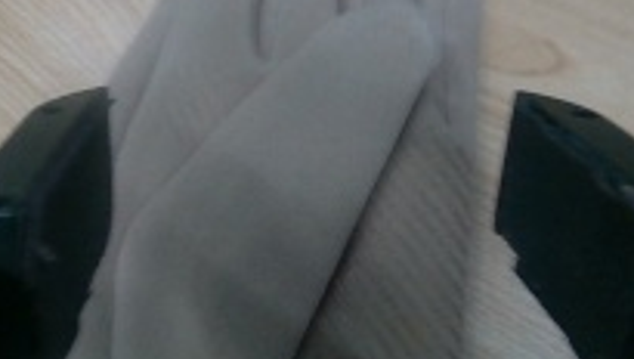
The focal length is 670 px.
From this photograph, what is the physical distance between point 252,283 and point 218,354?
0.043ft

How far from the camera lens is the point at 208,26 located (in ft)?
0.514

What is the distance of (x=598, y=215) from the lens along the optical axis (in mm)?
83

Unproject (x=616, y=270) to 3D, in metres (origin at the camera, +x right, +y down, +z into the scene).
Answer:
(0.033, 0.010, 0.081)

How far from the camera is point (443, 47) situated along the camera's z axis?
159 millimetres

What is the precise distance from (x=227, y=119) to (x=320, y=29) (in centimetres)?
3.4

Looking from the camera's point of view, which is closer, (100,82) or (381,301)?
(381,301)

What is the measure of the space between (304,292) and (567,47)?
9.8cm

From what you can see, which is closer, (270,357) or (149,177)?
(270,357)

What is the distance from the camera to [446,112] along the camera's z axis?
14.7cm

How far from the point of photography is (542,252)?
97 millimetres

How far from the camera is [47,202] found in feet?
0.238

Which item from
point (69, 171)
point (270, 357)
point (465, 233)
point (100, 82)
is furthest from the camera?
point (100, 82)

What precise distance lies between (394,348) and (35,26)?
11.6 centimetres

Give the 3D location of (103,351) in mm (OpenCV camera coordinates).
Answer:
(-36, 29, 114)

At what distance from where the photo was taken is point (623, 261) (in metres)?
0.080

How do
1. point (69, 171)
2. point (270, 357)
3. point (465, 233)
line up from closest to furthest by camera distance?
point (69, 171) → point (270, 357) → point (465, 233)

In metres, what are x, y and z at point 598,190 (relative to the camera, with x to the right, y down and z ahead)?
(0.032, 0.001, 0.083)

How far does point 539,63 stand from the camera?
0.167m

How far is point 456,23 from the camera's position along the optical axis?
0.164 metres

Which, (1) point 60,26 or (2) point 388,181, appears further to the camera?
(1) point 60,26

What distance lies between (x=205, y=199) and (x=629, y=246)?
71 mm
